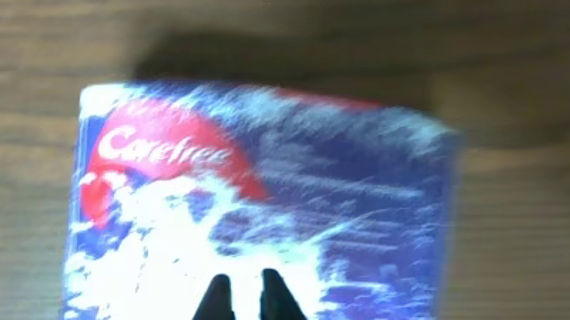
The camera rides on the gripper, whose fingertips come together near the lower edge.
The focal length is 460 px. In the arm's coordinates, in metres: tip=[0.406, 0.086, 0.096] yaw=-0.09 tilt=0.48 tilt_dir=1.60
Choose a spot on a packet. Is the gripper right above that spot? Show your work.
Packet: at (241, 179)
Where the gripper would land: (244, 269)
Gap right in the image: about -0.001 m
Gap up in the image: about 0.025 m
Image right, in the arm's axes = (cos(yaw), sin(yaw)) = (cos(-0.09), sin(-0.09)) = (0.996, -0.090)
Image up, in the arm's axes = (-sin(yaw), cos(yaw)) = (0.090, 0.996)
Move = gap right * image right + gap up * image up = -0.001 * (0.996, -0.090) + 0.025 * (0.090, 0.996) = (0.001, 0.025) m
New position = tip + move = (0.406, 0.086) + (0.001, 0.025) = (0.407, 0.111) m
Length of the move = sqrt(0.001^2 + 0.025^2) = 0.025 m
Lined up (within 0.02 m)? 0.025 >= 0.02, so no
